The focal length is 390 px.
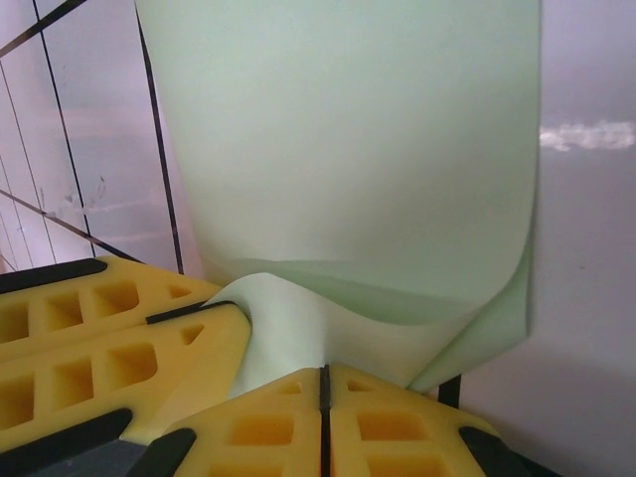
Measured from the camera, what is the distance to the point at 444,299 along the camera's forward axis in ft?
0.220

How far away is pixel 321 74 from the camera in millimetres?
73

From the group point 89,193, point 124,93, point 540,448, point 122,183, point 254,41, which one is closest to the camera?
point 540,448

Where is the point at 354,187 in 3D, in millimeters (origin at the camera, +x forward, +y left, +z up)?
(75, -7, 11)

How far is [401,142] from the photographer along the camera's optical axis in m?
0.065

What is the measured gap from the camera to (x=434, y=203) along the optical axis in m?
0.064

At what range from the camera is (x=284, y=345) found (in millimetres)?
101

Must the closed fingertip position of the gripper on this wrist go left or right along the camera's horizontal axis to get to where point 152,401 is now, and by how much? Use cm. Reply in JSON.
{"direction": "left", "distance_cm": 3.7}

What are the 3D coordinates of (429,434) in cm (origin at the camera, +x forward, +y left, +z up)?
(6.1, -1.8, -3.0)

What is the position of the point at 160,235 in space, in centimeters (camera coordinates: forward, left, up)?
(14.3, 5.7, 0.3)

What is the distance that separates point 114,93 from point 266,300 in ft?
0.320

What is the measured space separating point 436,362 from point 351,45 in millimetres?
58

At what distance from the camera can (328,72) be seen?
0.236 ft

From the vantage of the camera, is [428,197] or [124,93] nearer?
[428,197]

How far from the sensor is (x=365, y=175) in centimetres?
7.2

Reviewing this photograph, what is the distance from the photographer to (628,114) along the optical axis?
44 millimetres

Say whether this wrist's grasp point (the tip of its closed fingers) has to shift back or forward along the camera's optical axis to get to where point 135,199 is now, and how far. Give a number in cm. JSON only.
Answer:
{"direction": "forward", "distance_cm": 5.7}

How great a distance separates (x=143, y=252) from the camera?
0.521 ft

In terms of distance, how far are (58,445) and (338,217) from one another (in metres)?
0.069

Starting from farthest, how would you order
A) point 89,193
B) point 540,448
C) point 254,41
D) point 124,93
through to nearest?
point 89,193 > point 124,93 > point 254,41 > point 540,448

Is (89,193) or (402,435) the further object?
(89,193)

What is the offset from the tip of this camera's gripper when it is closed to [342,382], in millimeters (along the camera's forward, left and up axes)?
(-13, -3, 6)

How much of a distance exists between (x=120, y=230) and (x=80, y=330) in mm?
87

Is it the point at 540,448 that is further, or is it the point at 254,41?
the point at 254,41

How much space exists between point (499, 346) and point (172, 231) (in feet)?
0.357

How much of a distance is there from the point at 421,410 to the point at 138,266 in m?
0.084

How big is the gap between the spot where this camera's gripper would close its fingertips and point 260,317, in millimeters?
26
